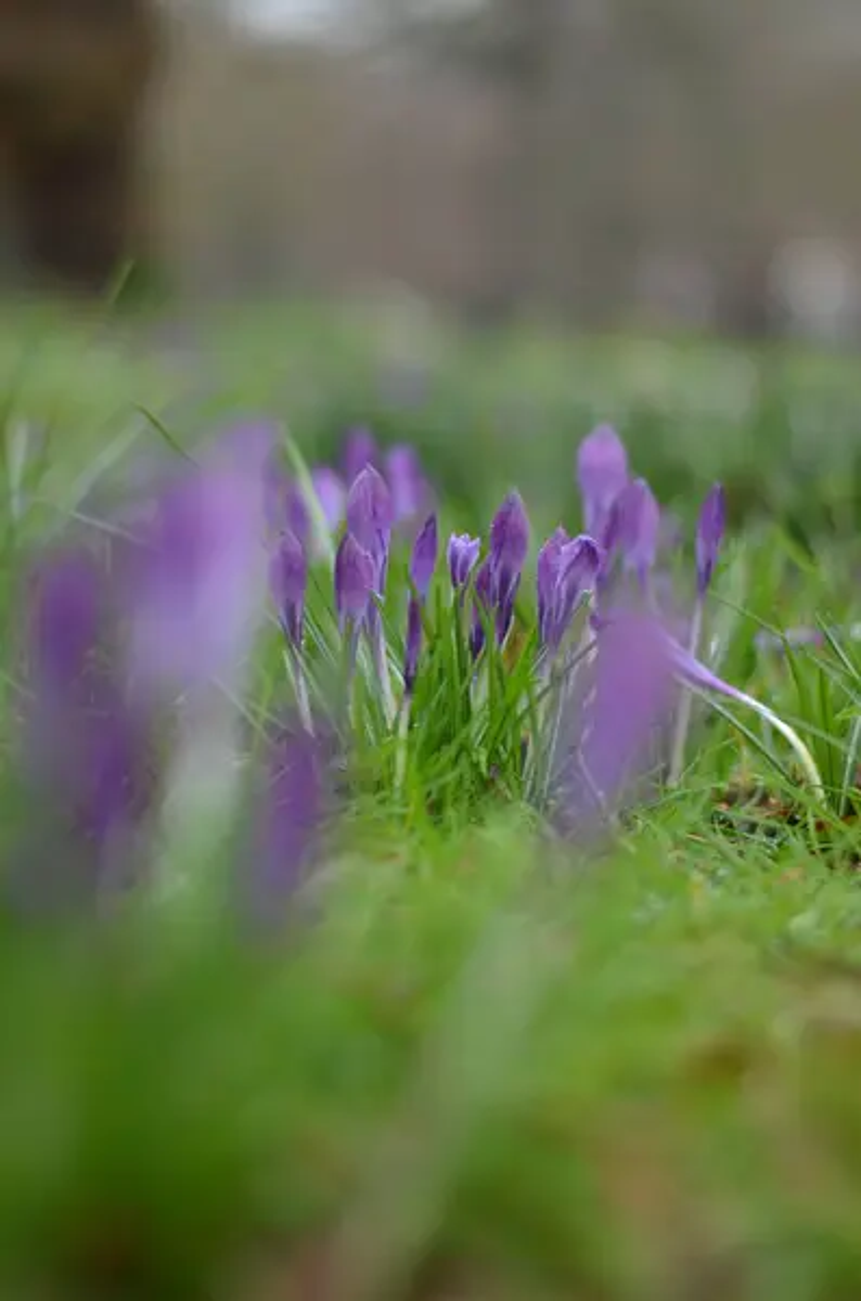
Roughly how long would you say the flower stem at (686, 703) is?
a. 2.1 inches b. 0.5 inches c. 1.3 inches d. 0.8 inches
a. 2.1 inches
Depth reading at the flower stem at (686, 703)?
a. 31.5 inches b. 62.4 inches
a. 31.5 inches
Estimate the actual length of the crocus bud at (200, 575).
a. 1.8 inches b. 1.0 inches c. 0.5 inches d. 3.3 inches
a. 1.8 inches
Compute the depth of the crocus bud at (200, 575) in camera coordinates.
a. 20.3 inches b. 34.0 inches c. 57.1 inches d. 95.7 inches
a. 20.3 inches
